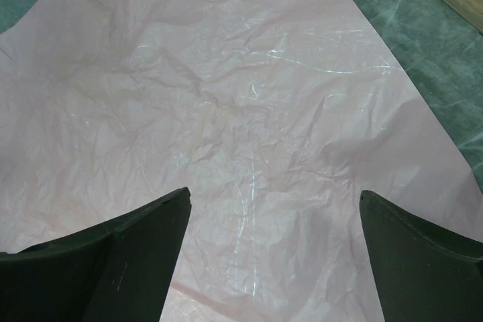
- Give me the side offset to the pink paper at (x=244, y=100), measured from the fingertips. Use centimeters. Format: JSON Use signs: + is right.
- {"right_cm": -3.4}
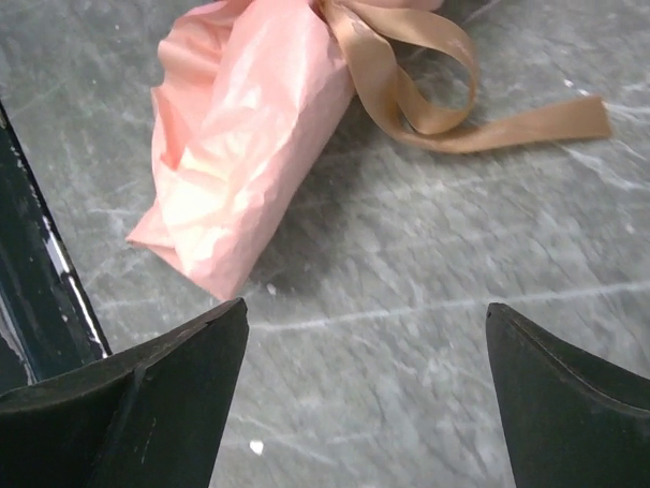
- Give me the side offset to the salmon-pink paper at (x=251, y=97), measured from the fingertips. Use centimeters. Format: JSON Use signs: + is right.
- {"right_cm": -6.4}
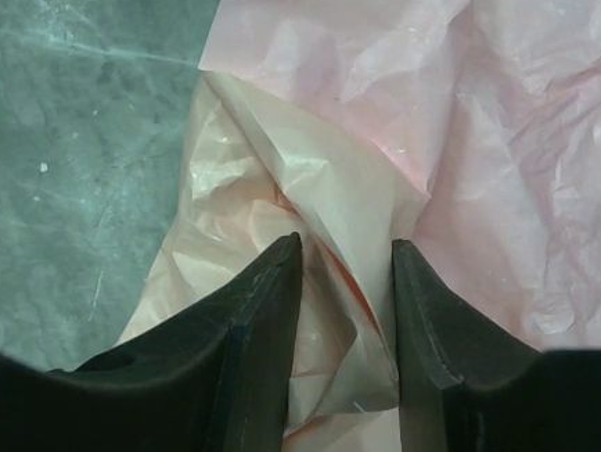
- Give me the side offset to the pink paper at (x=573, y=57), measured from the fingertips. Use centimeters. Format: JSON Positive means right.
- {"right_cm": 8.0}
